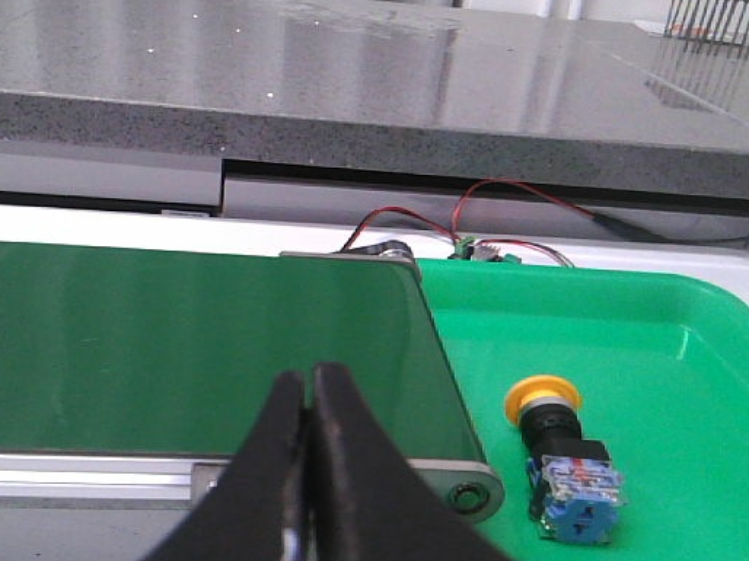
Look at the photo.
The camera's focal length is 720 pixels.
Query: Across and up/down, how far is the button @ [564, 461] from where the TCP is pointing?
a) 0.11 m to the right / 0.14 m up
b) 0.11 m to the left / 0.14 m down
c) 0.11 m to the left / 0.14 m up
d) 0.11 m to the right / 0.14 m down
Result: d
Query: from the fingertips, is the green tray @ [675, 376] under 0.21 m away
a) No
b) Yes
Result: a
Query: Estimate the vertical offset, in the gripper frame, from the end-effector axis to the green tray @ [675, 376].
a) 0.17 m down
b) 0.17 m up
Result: a
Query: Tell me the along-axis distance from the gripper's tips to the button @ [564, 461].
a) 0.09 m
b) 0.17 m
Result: b
